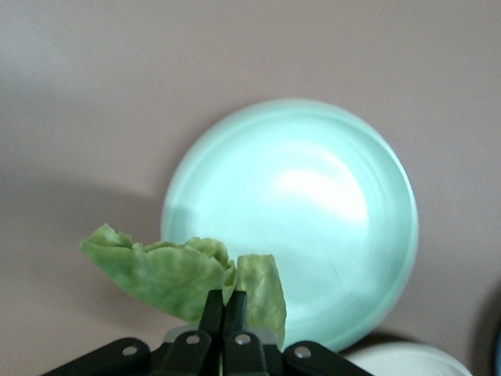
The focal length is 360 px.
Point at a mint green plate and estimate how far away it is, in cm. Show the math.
Location: (291, 180)
Endpoints: (207, 132), (399, 295)
Apparent size = sqrt((399 - 207)^2 + (295 - 132)^2) = 252 px
Physical size: about 20.0 cm
Depth = focal length * physical size / apparent size = 360 * 20.0 / 252 = 28.6 cm
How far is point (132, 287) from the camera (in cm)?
16.1
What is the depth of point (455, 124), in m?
0.308
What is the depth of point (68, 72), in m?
0.262
